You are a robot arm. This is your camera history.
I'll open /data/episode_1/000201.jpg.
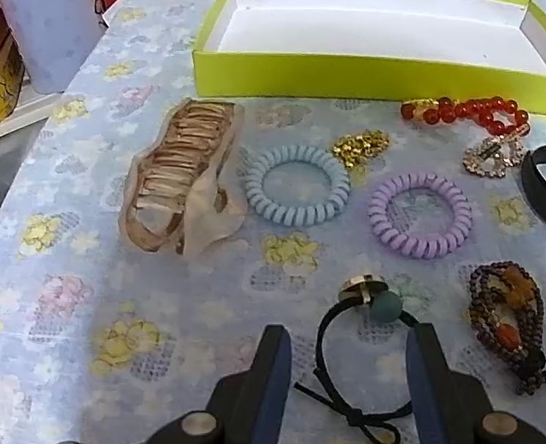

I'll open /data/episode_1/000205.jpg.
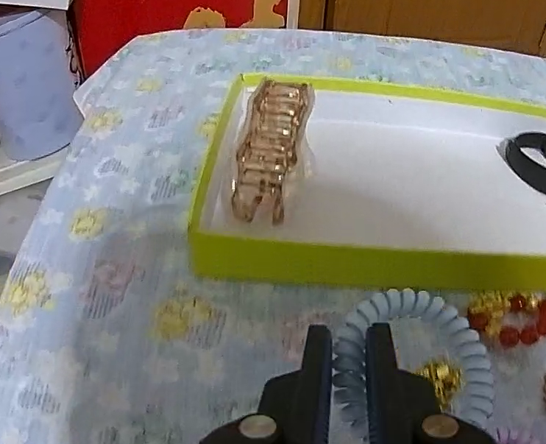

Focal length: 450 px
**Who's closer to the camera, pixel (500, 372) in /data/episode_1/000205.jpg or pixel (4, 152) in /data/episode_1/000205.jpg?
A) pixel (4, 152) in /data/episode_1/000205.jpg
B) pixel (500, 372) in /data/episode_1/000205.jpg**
B

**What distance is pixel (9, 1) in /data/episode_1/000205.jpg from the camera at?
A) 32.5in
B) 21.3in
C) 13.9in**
B

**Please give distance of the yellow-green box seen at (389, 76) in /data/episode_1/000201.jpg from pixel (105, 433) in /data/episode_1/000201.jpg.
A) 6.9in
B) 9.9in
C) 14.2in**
B

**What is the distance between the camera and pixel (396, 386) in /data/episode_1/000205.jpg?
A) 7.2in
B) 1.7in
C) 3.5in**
C

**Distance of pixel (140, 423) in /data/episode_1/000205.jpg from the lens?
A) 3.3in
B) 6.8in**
B

